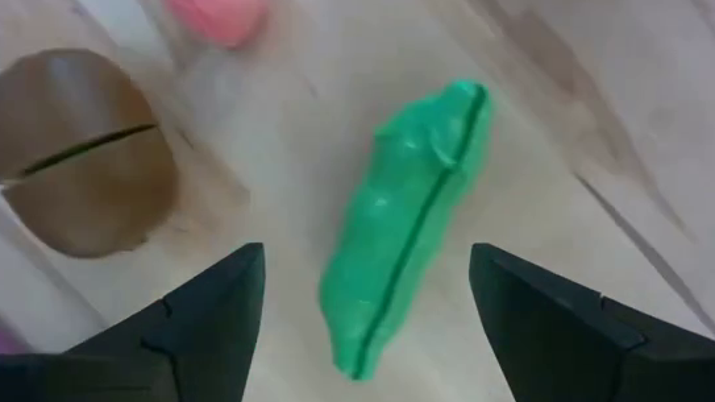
The width of the green pod is 3.0 cm.
A ruler laid along the green pod would read about 8.9 cm.
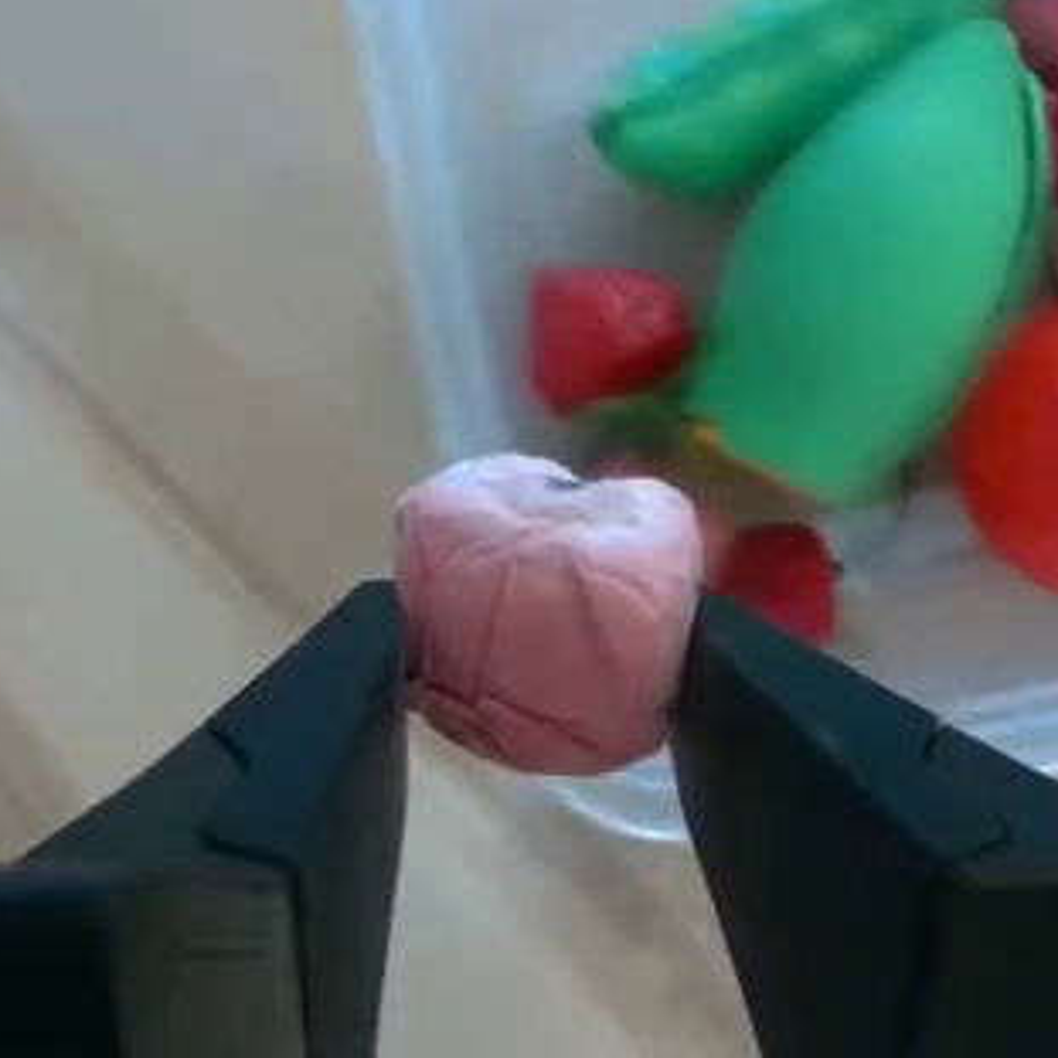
The width of the pink ball is 2.5 cm.
